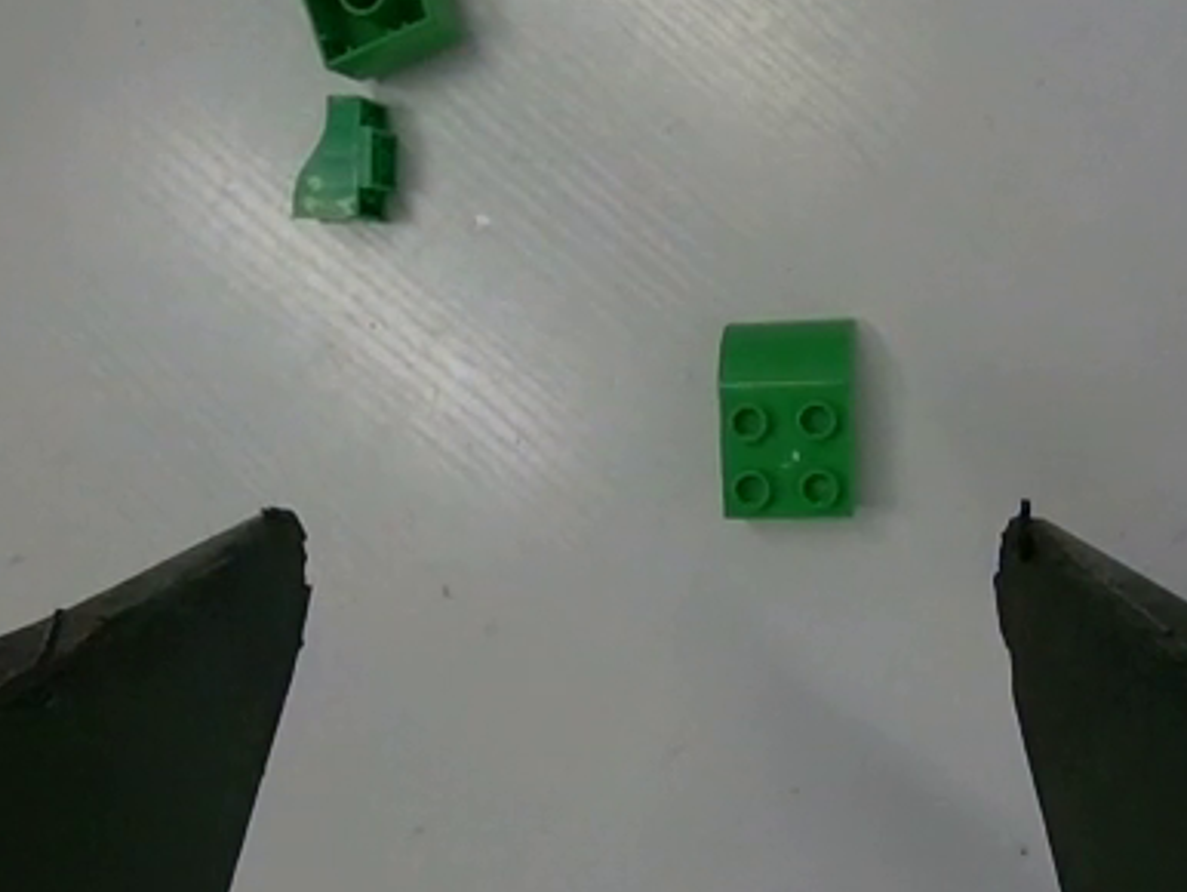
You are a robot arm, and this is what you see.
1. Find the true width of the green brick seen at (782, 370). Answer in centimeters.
3.1 centimeters wide.
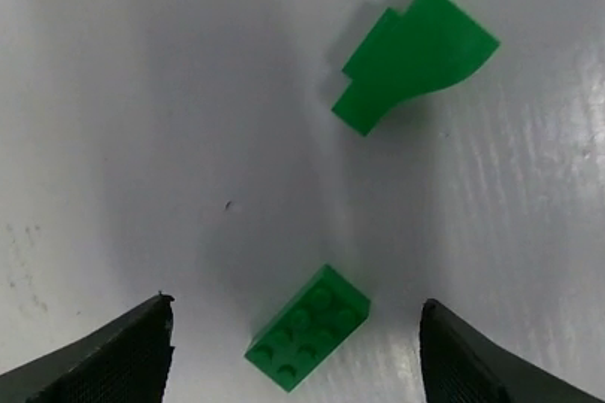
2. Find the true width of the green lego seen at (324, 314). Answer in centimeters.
1.7 centimeters wide.
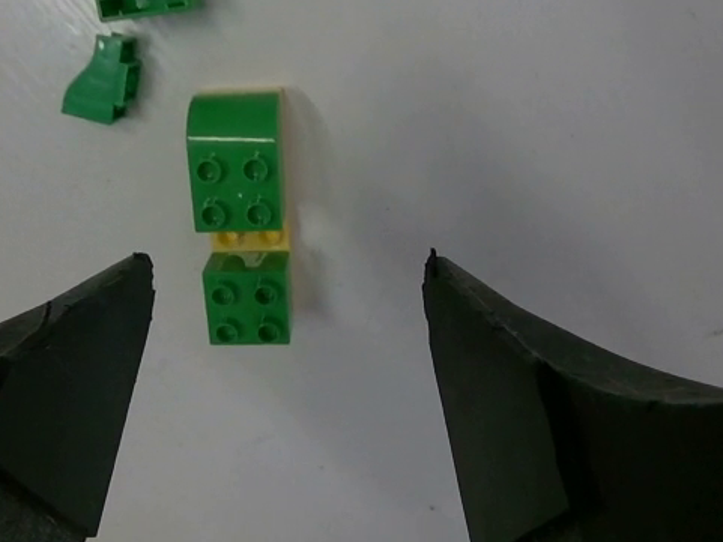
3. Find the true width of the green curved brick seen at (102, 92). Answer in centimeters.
1.9 centimeters wide.
